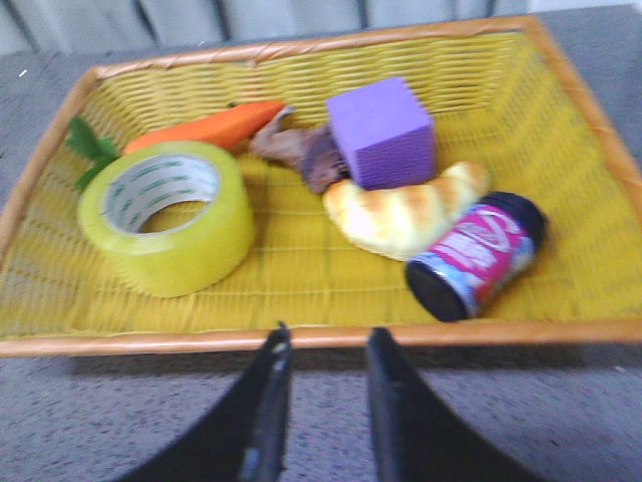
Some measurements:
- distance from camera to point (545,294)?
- ~0.300 m
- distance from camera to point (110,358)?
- ~0.326 m
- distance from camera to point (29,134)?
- ~0.502 m
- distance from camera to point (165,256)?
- ~0.311 m
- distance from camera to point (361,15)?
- ~0.556 m
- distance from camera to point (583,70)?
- ~0.465 m
